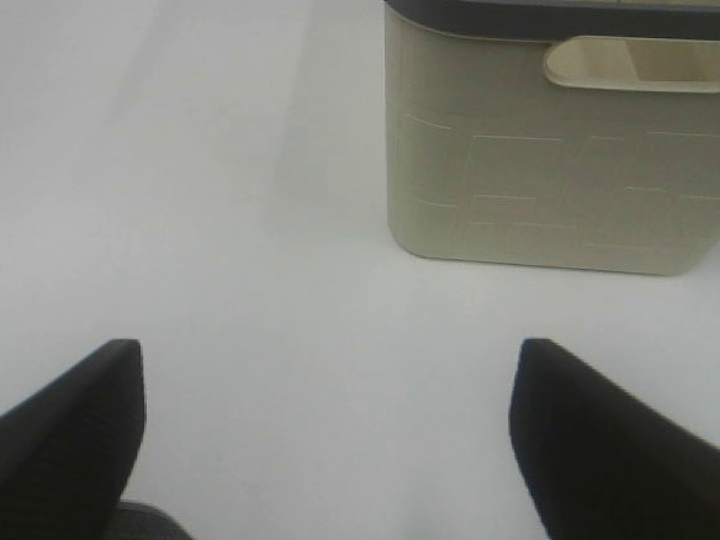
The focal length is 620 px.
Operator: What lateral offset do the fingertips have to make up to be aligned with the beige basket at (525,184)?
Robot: Approximately 0.116 meters right.
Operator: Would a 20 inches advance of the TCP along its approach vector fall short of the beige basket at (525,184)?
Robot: No.
